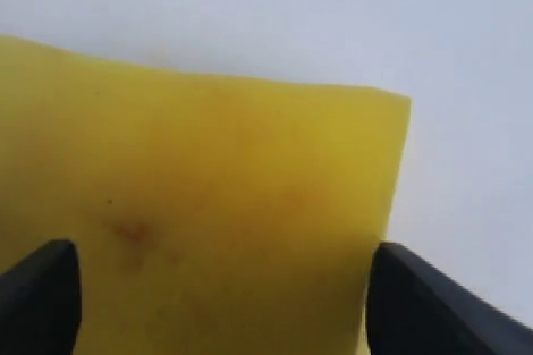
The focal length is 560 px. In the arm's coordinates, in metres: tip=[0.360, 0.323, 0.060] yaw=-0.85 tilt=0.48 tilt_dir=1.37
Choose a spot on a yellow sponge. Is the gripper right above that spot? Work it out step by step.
Yellow sponge: pixel (184, 166)
Spot straight below the gripper: (236, 300)
Gap right in the picture ≈ -0.014 m
Gap up in the picture ≈ 0.031 m
Picture right, in the arm's axes = (cos(yaw), sin(yaw)) = (cos(-0.85), sin(-0.85)) = (0.660, -0.751)
Picture up, in the arm's axes = (-sin(yaw), cos(yaw)) = (0.751, 0.660)
Move = gap right * picture right + gap up * picture up = -0.014 * (0.660, -0.751) + 0.031 * (0.751, 0.660) = (0.014, 0.031) m
Goal = tip + move = (0.360, 0.323) + (0.014, 0.031) = (0.374, 0.354) m
Length of the move = sqrt(0.014^2 + 0.031^2) = 0.034 m
Lined up (within 0.02 m)? 0.034 >= 0.02, so no
